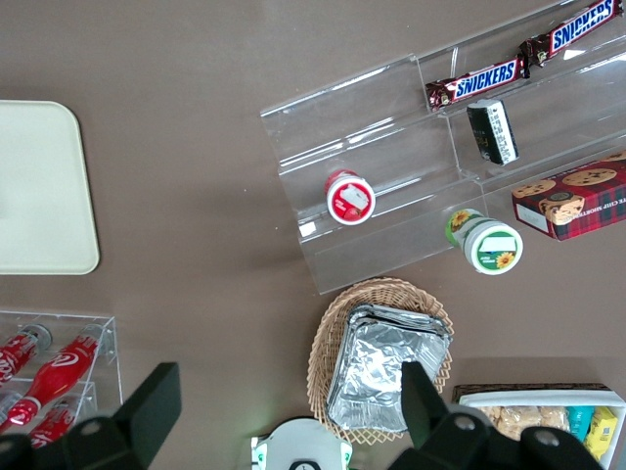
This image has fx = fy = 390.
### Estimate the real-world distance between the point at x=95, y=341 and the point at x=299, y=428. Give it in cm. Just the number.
36.6

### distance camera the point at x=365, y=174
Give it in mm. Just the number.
574

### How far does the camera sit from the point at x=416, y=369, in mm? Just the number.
131

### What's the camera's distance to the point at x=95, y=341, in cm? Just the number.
60.7

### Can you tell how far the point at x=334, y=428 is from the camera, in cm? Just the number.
66.7

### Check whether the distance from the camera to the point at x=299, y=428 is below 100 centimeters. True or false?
True

